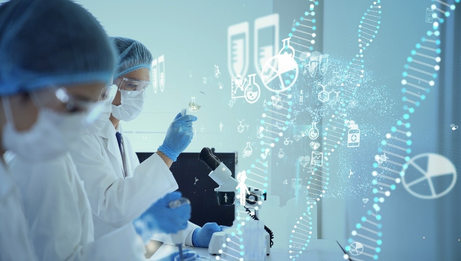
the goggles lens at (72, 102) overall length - 0.13 m
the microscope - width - 0.20 m
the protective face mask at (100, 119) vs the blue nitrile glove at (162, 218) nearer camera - the blue nitrile glove
